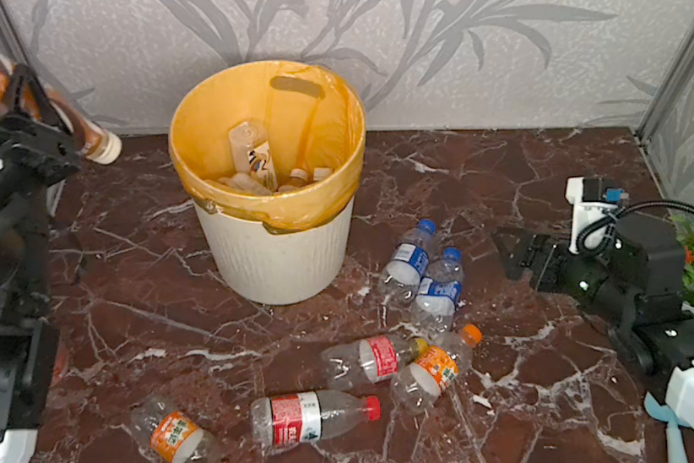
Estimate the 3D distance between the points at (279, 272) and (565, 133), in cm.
68.1
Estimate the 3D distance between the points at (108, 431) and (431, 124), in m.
0.799
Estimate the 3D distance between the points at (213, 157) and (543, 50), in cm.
63.1
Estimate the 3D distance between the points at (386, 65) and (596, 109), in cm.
44.0
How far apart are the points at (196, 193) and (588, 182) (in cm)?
47.2
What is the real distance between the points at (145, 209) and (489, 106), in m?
0.689
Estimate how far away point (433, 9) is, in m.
1.069
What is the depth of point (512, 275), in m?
0.735
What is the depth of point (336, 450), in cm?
84.9
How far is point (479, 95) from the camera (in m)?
1.215
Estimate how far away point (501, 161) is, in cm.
118.9
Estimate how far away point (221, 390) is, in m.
0.905
